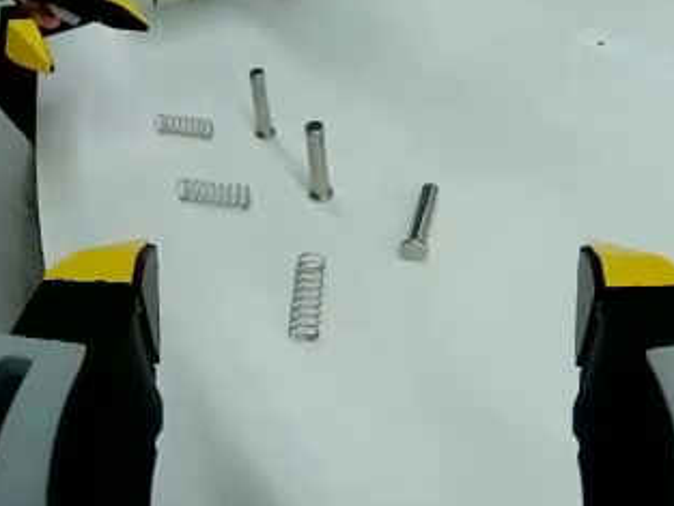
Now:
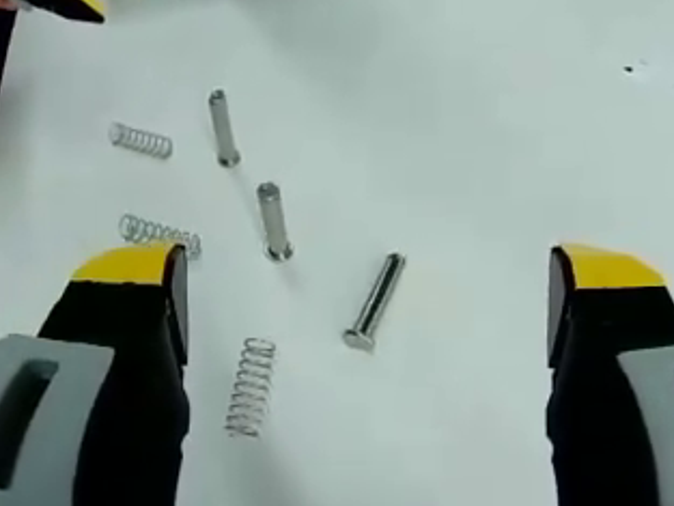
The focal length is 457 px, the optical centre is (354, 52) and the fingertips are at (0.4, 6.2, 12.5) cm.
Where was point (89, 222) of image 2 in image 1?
[145, 190]
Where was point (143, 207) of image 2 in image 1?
[196, 172]
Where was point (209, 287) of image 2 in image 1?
[259, 226]
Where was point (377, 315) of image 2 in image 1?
[422, 231]
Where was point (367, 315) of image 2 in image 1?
[407, 230]
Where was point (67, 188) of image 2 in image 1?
[120, 169]
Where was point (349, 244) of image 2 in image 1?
[387, 182]
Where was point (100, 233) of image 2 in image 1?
[157, 198]
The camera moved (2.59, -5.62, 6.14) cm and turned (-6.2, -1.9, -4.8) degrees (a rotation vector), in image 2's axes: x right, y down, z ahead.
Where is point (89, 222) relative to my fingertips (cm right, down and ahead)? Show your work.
Same point in image 1: (145, 190)
Lens distortion: too large to triangulate
Estimated depth ≈ 25.0 cm
Right of the camera ≈ -17.6 cm
Down from the camera ≈ 11.3 cm
Offset = (right, down, depth) - fingertips = (-17.6, 11.3, 25.0) - (0.4, 6.2, 12.5) = (-18.0, 5.1, 12.5) cm
Between the fingers? no
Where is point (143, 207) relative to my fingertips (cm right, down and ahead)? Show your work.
Same point in image 1: (196, 172)
Lens distortion: too large to triangulate
Estimated depth ≈ 26.8 cm
Right of the camera ≈ -14.1 cm
Down from the camera ≈ 10.4 cm
Offset = (right, down, depth) - fingertips = (-14.1, 10.4, 26.8) - (0.4, 6.2, 12.5) = (-14.5, 4.2, 14.3) cm
Between the fingers? no
